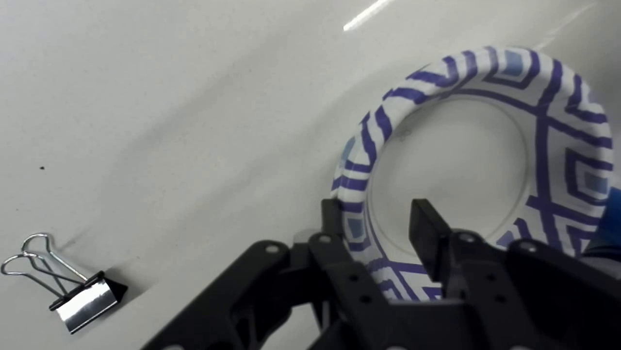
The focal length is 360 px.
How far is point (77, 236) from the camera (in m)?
0.192
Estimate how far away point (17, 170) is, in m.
0.177
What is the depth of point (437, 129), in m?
0.208
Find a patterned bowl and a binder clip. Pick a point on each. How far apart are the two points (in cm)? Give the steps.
Patterned bowl: at (510, 78), depth ≈ 17.0 cm
Binder clip: at (80, 304), depth ≈ 19.4 cm
Difference in the image plane ≈ 24.9 cm
Depth difference = 19.4 - 17.0 = 2.4 cm
Total distance = sqrt(difference in the image plane^2 + depth difference^2) = sqrt(24.9^2 + 2.4^2) = 25.0 cm
